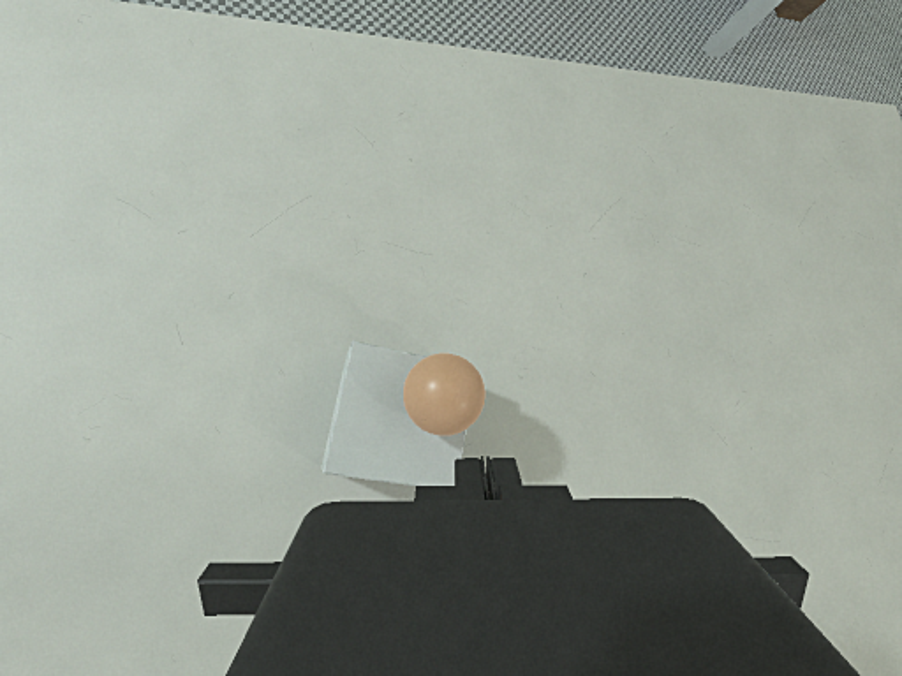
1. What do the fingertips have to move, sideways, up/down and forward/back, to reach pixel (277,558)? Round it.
4 inches left; 4 inches down; 2 inches forward
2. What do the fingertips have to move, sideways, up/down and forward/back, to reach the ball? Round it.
1 inch left; 0 inches up; 2 inches forward
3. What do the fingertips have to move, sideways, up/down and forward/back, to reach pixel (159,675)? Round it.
6 inches left; 5 inches down; 1 inch forward
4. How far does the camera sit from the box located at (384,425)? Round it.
~8 inches
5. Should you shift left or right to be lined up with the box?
left
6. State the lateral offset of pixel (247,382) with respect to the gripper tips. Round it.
5 inches left
